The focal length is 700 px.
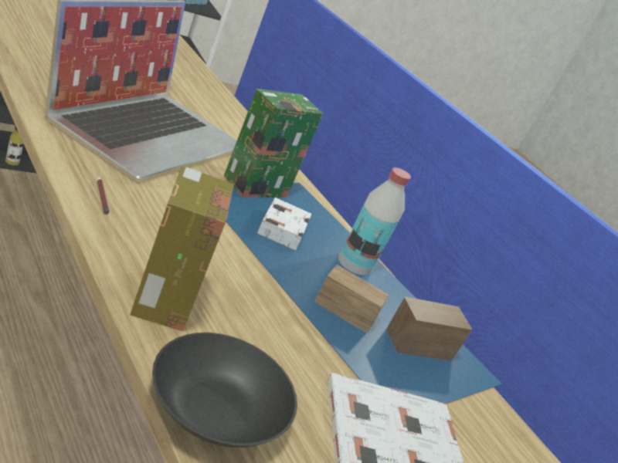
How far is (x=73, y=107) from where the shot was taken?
3.864ft

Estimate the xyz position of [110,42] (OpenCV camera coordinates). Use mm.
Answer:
(-336, -320, 1187)

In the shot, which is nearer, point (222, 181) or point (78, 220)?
point (222, 181)

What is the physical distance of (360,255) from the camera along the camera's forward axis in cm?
109.8

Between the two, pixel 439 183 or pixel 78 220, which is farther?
pixel 439 183

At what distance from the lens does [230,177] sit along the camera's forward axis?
120.2 centimetres

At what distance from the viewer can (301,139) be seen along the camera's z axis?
3.849ft

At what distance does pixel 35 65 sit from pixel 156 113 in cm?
24.0

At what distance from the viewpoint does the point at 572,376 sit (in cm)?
128.5

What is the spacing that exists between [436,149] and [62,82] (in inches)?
31.65

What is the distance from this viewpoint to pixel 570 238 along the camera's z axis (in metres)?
1.29

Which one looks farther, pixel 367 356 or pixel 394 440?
pixel 367 356

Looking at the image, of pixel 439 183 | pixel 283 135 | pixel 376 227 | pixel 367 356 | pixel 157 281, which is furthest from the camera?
pixel 439 183

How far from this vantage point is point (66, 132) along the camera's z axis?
112.8cm

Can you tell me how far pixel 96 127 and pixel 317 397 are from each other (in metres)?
0.61

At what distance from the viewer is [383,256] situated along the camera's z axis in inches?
66.23

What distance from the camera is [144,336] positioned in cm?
81.1

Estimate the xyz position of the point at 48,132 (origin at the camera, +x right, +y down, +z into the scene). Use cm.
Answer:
(-41.5, -15.8, 111.5)

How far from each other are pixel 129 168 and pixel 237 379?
0.44 m

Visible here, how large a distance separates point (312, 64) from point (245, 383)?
1282 mm

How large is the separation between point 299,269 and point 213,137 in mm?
380

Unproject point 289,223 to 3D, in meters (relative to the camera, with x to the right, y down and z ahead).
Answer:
(-0.031, -0.013, 1.109)

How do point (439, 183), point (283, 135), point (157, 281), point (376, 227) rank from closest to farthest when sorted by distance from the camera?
point (157, 281) → point (376, 227) → point (283, 135) → point (439, 183)
